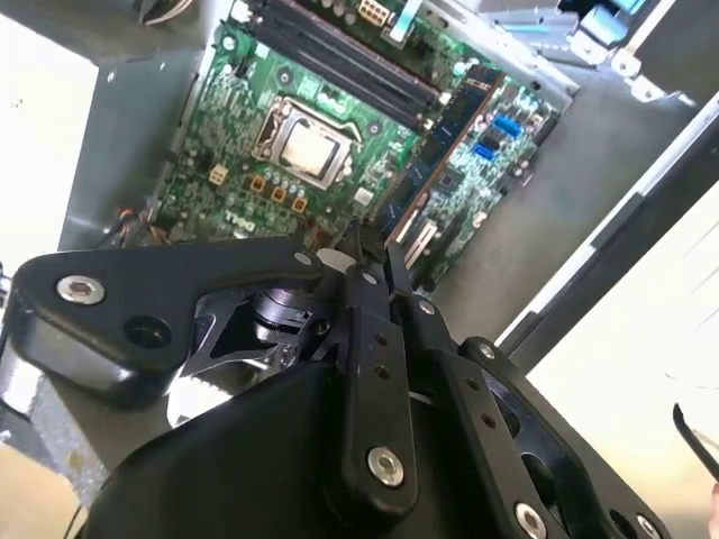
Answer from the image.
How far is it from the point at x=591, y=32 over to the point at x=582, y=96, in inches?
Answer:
6.4 in
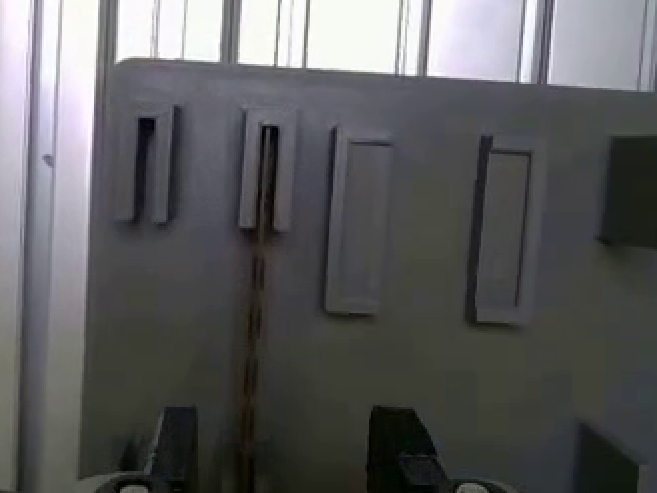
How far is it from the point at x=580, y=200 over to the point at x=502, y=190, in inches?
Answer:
1.1 in
